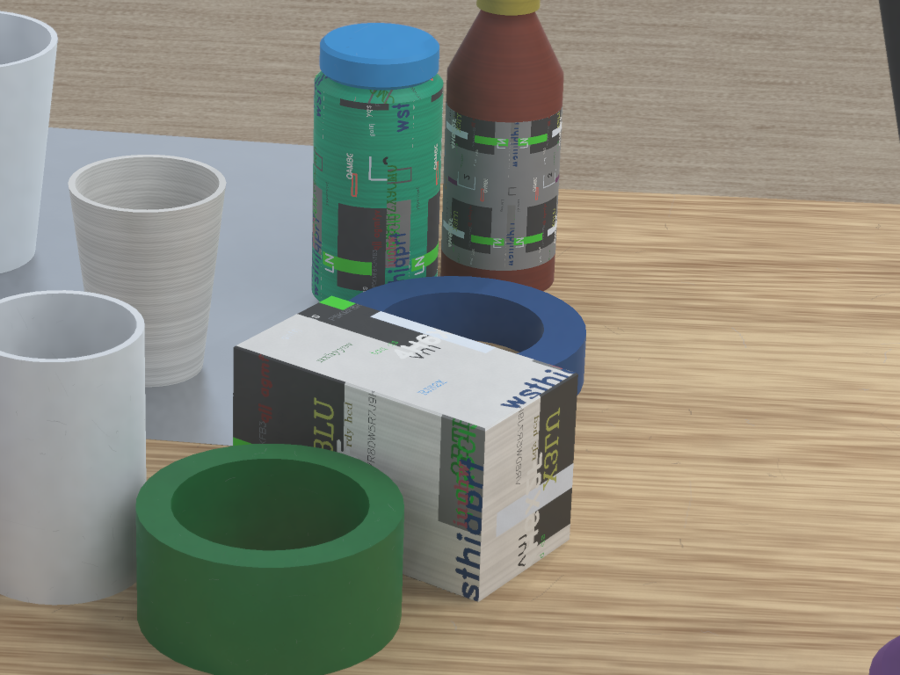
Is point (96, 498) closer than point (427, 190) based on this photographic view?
Yes

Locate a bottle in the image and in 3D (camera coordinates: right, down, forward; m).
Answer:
(503, 148), at (0.025, -0.089, 1.436)

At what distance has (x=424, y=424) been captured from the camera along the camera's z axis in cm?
118.1

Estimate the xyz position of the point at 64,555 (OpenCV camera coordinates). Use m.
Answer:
(-0.149, 0.084, 1.176)

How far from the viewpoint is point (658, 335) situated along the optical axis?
4.709 feet

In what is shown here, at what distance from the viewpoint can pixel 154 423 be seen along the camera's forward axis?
1333 millimetres

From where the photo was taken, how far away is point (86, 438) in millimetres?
1158

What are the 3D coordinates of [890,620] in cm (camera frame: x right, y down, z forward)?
(17.3, 11.1, 119.4)

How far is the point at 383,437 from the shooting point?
1.196m

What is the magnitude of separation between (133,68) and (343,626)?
346.5 centimetres

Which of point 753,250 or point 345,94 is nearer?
point 345,94

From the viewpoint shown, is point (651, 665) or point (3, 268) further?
point (3, 268)

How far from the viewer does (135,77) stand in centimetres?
450.4

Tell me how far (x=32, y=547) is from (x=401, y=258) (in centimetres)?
30.7

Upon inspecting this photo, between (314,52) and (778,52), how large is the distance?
2.351 feet

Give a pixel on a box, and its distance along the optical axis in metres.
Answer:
(424, 431), 1.183 metres

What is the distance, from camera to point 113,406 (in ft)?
3.807

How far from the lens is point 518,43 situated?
1.426m

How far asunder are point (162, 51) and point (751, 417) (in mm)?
3342
